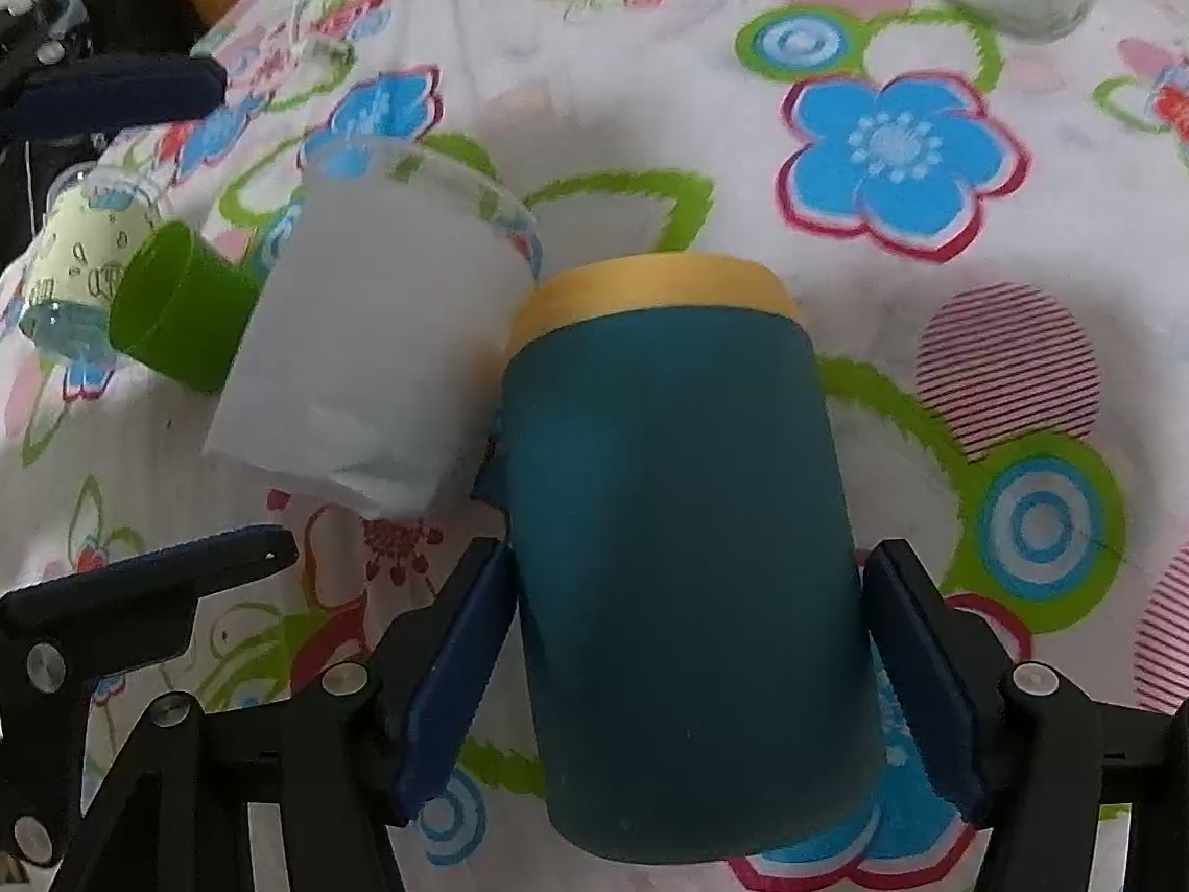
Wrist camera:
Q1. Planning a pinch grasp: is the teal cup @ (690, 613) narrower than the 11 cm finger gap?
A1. yes

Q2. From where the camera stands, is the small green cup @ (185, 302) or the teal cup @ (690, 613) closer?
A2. the teal cup

